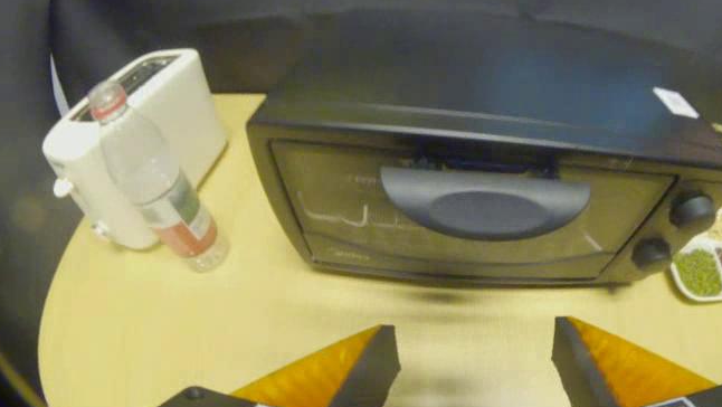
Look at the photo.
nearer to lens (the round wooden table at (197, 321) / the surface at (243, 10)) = The round wooden table at (197, 321)
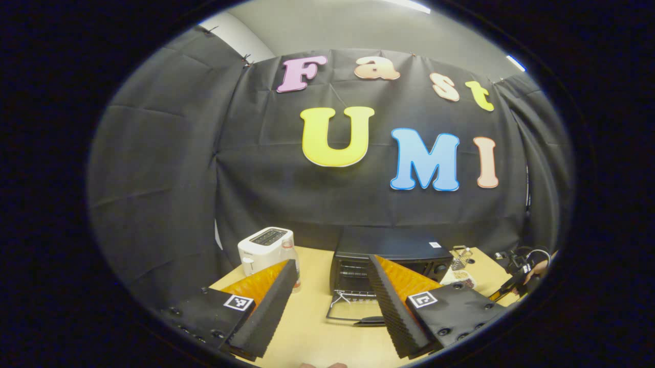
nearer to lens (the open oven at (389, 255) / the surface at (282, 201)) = The open oven at (389, 255)
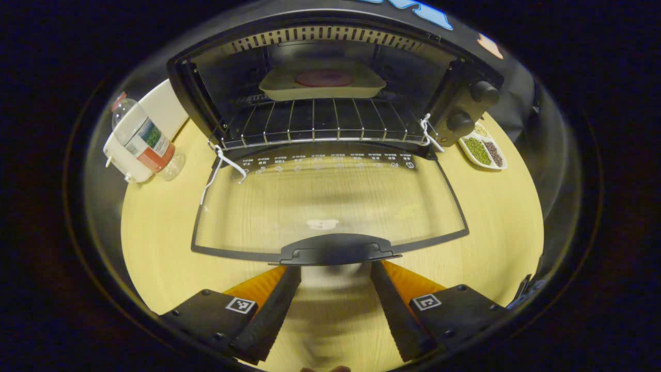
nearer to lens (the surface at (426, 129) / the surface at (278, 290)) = The surface at (278, 290)
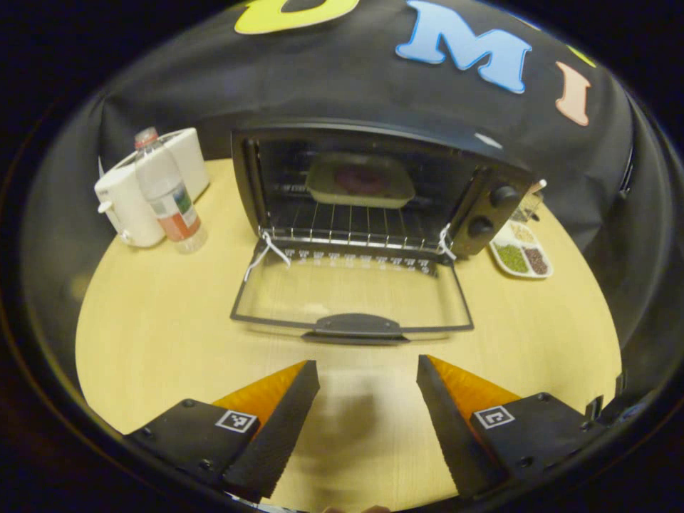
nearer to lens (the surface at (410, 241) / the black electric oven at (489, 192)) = The black electric oven at (489, 192)
